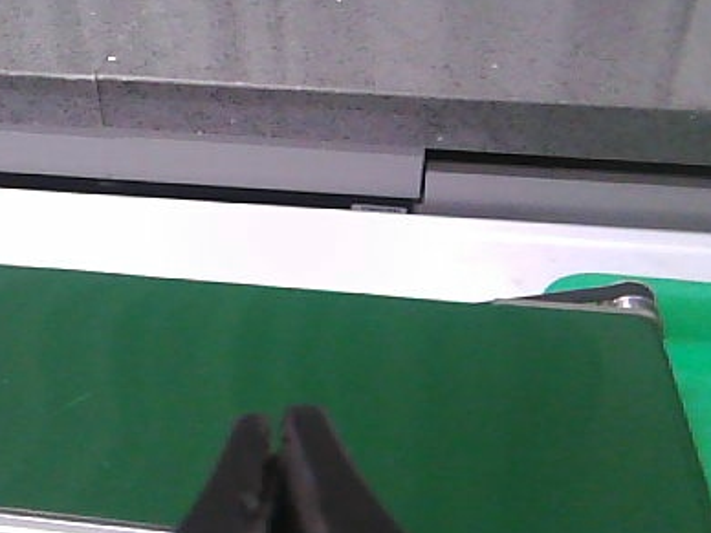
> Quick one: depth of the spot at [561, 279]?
52.0 centimetres or so.
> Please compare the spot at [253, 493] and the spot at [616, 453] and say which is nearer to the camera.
That would be the spot at [253, 493].
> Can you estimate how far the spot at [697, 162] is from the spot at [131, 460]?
~40.3 centimetres
